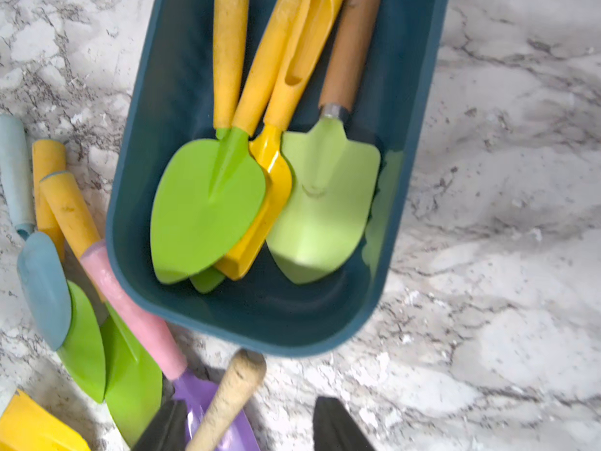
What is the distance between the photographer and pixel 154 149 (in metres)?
0.210

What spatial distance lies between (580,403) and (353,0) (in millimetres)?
263

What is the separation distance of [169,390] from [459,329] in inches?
8.09

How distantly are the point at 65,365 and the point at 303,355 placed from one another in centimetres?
20.6

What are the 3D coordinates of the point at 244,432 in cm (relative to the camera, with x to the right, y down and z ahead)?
(-3.9, 13.2, 21.6)

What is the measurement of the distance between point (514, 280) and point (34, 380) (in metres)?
0.375

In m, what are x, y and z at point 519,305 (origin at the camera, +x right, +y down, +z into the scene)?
(0.129, 0.046, 0.224)

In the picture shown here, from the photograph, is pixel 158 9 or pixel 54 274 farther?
pixel 54 274

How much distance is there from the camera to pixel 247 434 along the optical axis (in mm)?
217

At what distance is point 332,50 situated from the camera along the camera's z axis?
0.227 metres

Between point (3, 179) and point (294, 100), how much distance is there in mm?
249

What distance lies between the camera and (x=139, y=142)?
195 mm

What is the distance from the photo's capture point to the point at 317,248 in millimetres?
227

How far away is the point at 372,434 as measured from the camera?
0.732ft

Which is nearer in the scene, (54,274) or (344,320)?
(344,320)

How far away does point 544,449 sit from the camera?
0.706ft

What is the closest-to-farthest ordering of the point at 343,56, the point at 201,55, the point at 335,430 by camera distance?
the point at 335,430
the point at 343,56
the point at 201,55

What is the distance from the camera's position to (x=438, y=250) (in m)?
0.231

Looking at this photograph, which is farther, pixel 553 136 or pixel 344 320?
pixel 553 136

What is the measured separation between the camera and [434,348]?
0.739 feet

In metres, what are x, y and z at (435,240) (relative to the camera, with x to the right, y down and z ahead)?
(0.085, 0.010, 0.231)

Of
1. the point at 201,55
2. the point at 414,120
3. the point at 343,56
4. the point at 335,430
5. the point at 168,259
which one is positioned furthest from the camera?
the point at 201,55
